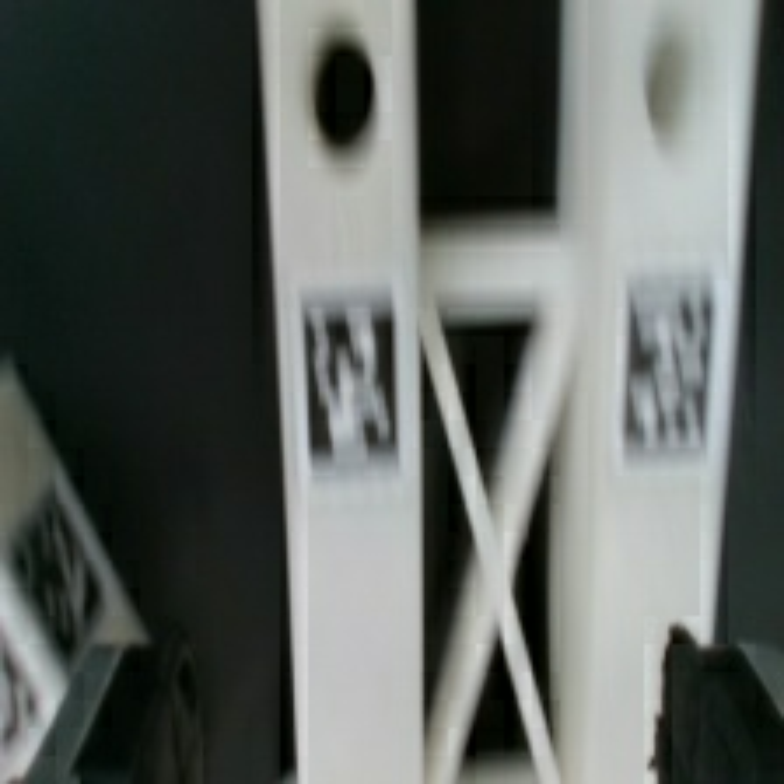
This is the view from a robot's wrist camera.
What depth does the camera see the square tag seen at (348, 348) at (inches)? Just the number. Answer: 4.6
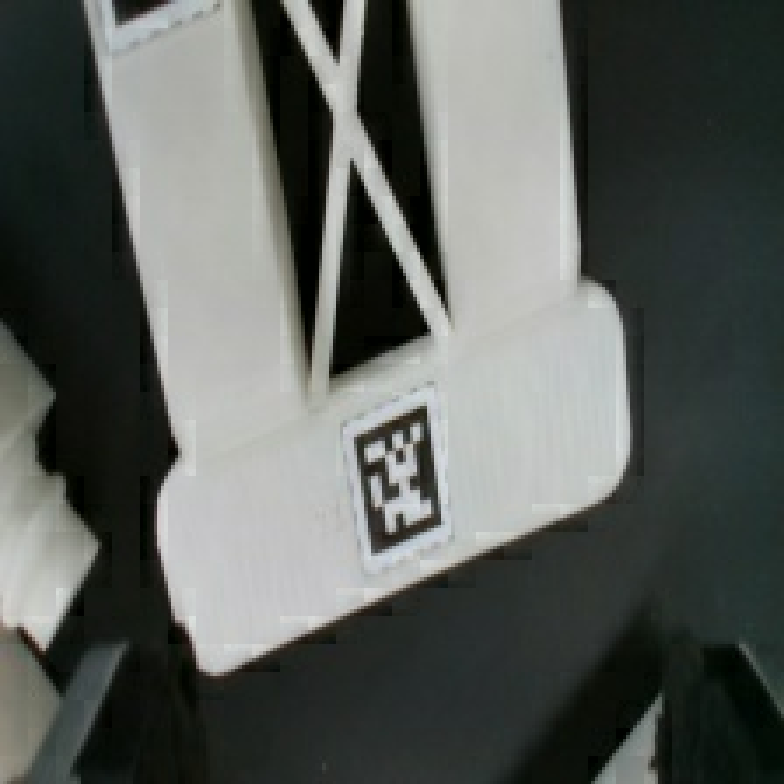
What depth does the camera see the square tag seen at (397, 453) at (inches)? Just the number. Answer: 5.7
